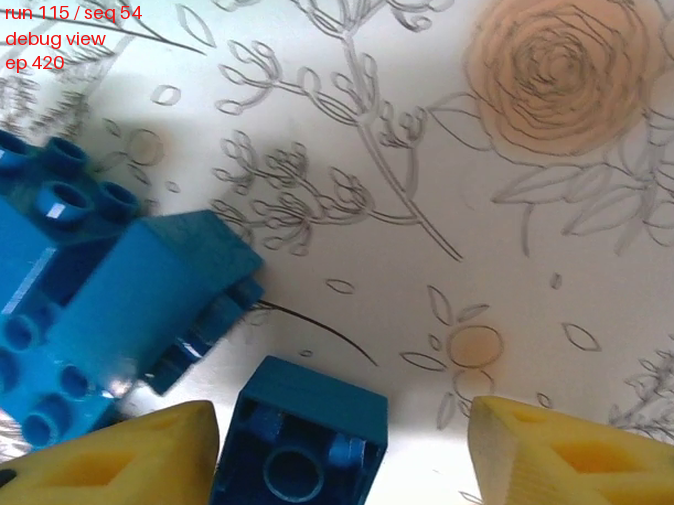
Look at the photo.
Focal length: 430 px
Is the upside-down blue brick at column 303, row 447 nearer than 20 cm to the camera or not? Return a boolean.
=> True
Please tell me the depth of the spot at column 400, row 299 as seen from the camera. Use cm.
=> 10.3 cm
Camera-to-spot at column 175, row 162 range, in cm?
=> 10.5 cm
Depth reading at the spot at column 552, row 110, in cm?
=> 9.3 cm
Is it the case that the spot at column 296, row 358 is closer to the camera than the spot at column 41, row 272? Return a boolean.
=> False
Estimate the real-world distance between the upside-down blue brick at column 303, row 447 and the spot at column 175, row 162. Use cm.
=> 7.2 cm
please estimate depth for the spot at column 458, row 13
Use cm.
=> 9.2 cm
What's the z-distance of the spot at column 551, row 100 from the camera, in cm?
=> 9.2 cm
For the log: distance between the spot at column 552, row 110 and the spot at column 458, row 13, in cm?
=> 2.9 cm
